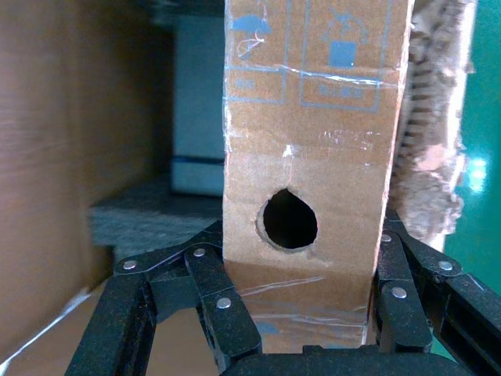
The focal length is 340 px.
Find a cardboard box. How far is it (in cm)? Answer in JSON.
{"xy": [315, 60], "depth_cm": 8.3}
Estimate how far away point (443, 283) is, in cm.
9.3
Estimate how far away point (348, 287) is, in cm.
9.9
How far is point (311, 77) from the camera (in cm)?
8.4
